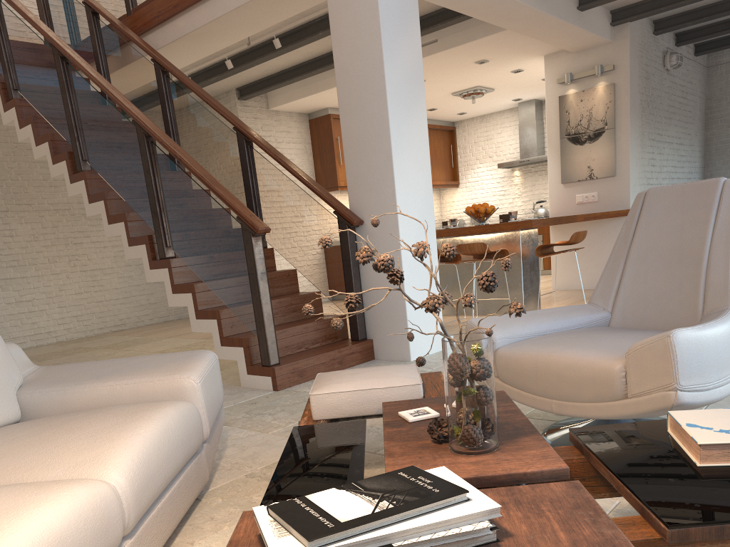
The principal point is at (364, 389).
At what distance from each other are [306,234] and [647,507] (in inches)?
160

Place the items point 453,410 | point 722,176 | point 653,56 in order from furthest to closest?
point 722,176, point 653,56, point 453,410

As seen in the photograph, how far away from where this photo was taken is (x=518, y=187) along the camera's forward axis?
430 inches

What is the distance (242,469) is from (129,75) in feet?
16.1

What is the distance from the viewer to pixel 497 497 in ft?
4.05

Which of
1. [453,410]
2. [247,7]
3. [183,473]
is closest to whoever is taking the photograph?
[453,410]

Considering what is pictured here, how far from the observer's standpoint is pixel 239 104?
838 centimetres

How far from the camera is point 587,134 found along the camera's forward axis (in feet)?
24.1

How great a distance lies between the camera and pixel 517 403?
10.6ft

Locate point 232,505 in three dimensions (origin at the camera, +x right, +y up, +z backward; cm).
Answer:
(-49, -43, -232)

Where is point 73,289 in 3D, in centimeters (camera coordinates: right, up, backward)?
(-396, 136, -844)

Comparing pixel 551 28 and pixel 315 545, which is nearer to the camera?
pixel 315 545

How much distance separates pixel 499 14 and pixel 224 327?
390 centimetres

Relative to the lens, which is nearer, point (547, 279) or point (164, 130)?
point (164, 130)

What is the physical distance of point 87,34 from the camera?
617 cm

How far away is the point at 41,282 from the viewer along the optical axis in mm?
8126

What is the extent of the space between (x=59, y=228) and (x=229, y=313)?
5220 mm

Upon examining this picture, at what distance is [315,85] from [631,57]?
3817 mm

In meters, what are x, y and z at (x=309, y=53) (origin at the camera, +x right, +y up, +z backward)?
(-0.63, 3.86, -7.14)

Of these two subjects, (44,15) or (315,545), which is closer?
(315,545)

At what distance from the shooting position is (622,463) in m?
1.44

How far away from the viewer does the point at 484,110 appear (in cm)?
1062

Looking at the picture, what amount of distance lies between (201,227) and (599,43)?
17.5 ft
